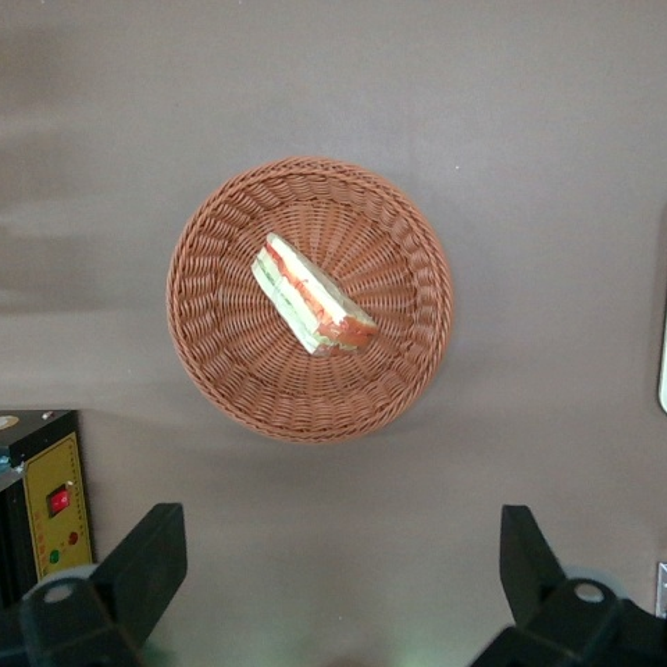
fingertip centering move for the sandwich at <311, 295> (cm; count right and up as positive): [-5.6, +3.8]
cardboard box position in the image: not found
